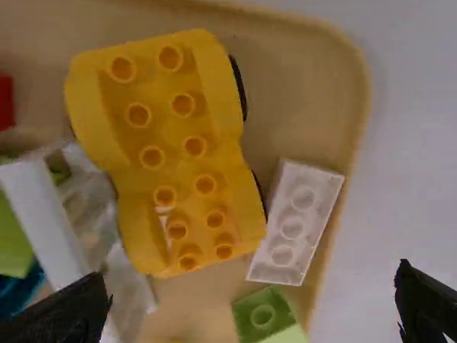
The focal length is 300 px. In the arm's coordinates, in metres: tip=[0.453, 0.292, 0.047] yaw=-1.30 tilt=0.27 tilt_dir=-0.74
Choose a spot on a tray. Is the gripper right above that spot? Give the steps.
Tray: at (305, 92)
Where the gripper would land: (231, 230)
Error right in the image ≈ 0.042 m
Error up in the image ≈ 0.057 m
Image right, in the arm's axes = (cos(yaw), sin(yaw)) = (cos(-1.30), sin(-1.30)) = (0.267, -0.964)
Image up, in the arm's axes = (-sin(yaw), cos(yaw)) = (0.964, 0.267)
Move = error right · image right + error up · image up = 0.042 · (0.267, -0.964) + 0.057 · (0.964, 0.267) = (0.066, -0.025) m
New position = tip + move = (0.453, 0.292) + (0.066, -0.025) = (0.519, 0.267) m
Distance to move = √(0.066² + (-0.025)²) = 0.071 m
Lined up (within 0.02 m)? 0.071 ≥ 0.02, so no
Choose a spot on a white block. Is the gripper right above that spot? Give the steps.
White block: at (282, 234)
Where the gripper would land: (231, 230)
Error right in the image ≈ 0.029 m
Error up in the image ≈ -0.013 m
Image right, in the arm's axes = (cos(yaw), sin(yaw)) = (cos(-1.30), sin(-1.30)) = (0.267, -0.964)
Image up, in the arm's axes = (-sin(yaw), cos(yaw)) = (0.964, 0.267)
Move = error right · image right + error up · image up = 0.029 · (0.267, -0.964) + (-0.013) · (0.964, 0.267) = (-0.005, -0.031) m
New position = tip + move = (0.453, 0.292) + (-0.005, -0.031) = (0.448, 0.261) m
Distance to move = √((-0.005)² + (-0.031)²) = 0.031 m
Lined up (within 0.02 m)? 0.031 ≥ 0.02, so no
